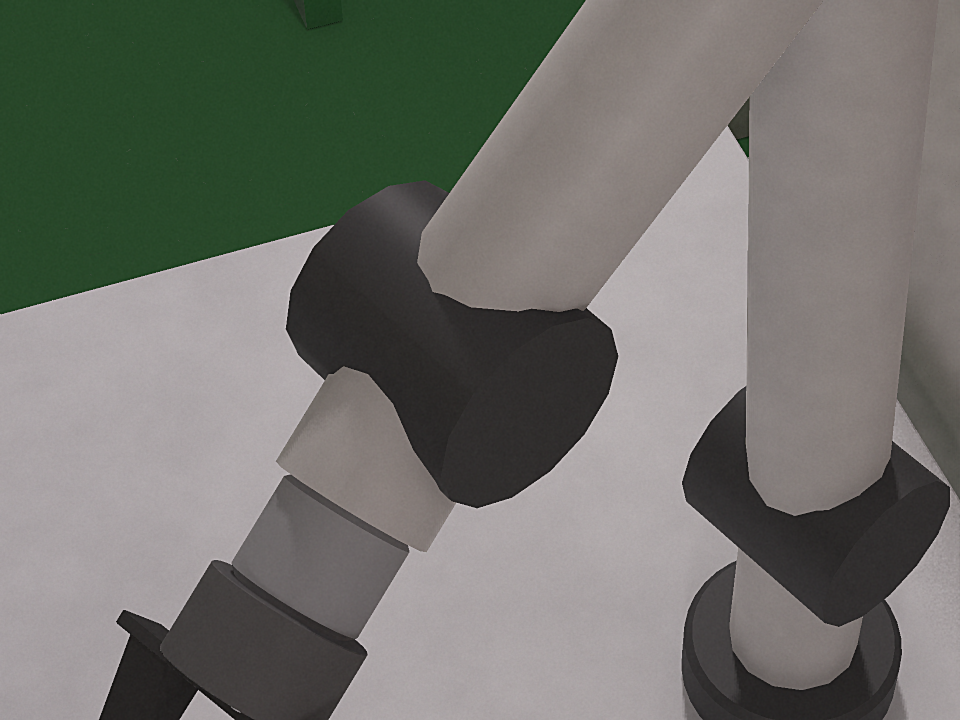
I'd like to know which is nearer the camera: the spot at pixel (903, 642) or the spot at pixel (323, 214). The spot at pixel (903, 642).
Which one's further back, the spot at pixel (868, 417) or the spot at pixel (713, 608)? The spot at pixel (713, 608).
what depth is the spot at pixel (745, 697) at 1.065m.
Compare the depth of the spot at pixel (535, 181) and the spot at pixel (810, 658). Which is farther? The spot at pixel (810, 658).
